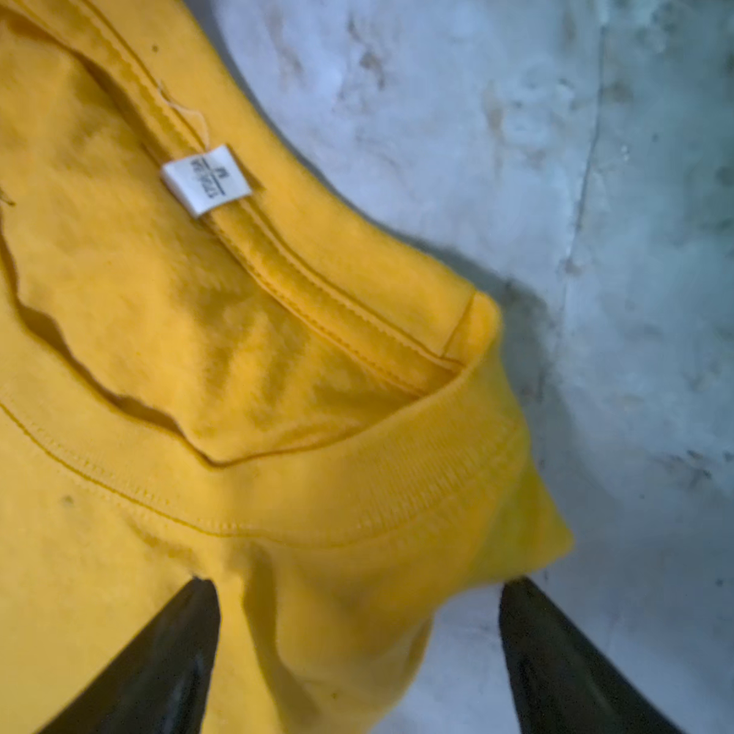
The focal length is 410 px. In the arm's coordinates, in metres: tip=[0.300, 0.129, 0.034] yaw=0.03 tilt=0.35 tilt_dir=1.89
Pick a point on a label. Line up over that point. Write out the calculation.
Label: pixel (205, 179)
Where the gripper would land: (371, 548)
Offset right in the image ~ -0.041 m
Offset up in the image ~ 0.090 m
Image right, in the arm's axes = (cos(yaw), sin(yaw)) = (cos(0.03), sin(0.03)) = (1.000, 0.030)
Image up, in the arm's axes = (-sin(yaw), cos(yaw)) = (-0.030, 1.000)
Move = offset right * image right + offset up * image up = -0.041 * (1.000, 0.030) + 0.090 * (-0.030, 1.000) = (-0.044, 0.089) m
Goal = tip + move = (0.300, 0.129) + (-0.044, 0.089) = (0.256, 0.218) m
Distance to move = sqrt((-0.044)**2 + 0.089**2) = 0.099 m
Lined up before moving (within 0.02 m)? 0.099 >= 0.02, so no
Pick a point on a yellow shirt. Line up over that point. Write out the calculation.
Yellow shirt: pixel (107, 396)
Where the gripper would land: (371, 548)
Offset right in the image ~ -0.073 m
Offset up in the image ~ 0.039 m
Image right, in the arm's axes = (cos(yaw), sin(yaw)) = (cos(0.03), sin(0.03)) = (1.000, 0.030)
Image up, in the arm's axes = (-sin(yaw), cos(yaw)) = (-0.030, 1.000)
Move = offset right * image right + offset up * image up = -0.073 * (1.000, 0.030) + 0.039 * (-0.030, 1.000) = (-0.074, 0.037) m
Goal = tip + move = (0.300, 0.129) + (-0.074, 0.037) = (0.226, 0.166) m
Distance to move = sqrt((-0.074)**2 + 0.037**2) = 0.083 m
Lined up before moving (within 0.02 m)? 0.083 >= 0.02, so no
